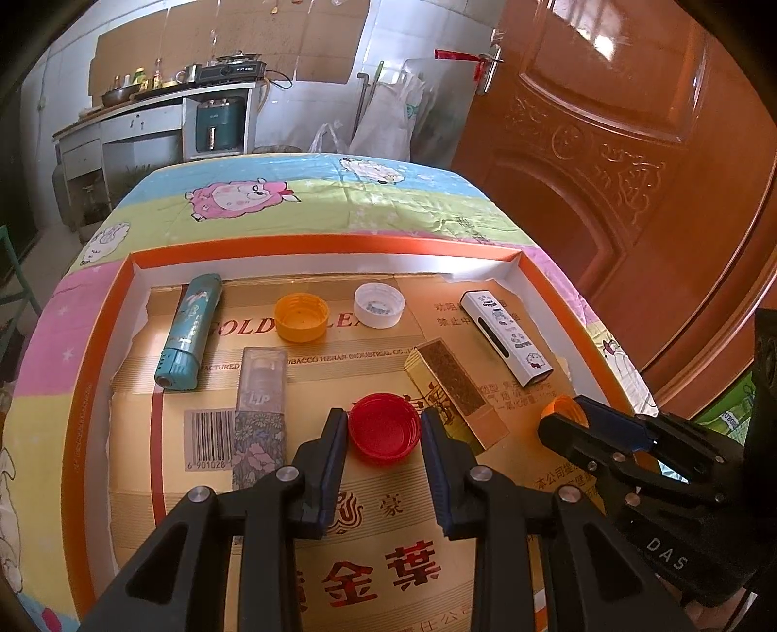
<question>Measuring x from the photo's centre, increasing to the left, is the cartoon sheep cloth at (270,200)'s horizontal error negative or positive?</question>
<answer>positive</answer>
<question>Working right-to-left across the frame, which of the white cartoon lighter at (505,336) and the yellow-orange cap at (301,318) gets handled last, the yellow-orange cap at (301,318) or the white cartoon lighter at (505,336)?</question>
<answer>the yellow-orange cap</answer>
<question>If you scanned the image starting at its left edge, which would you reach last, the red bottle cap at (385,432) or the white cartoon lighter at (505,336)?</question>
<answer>the white cartoon lighter</answer>
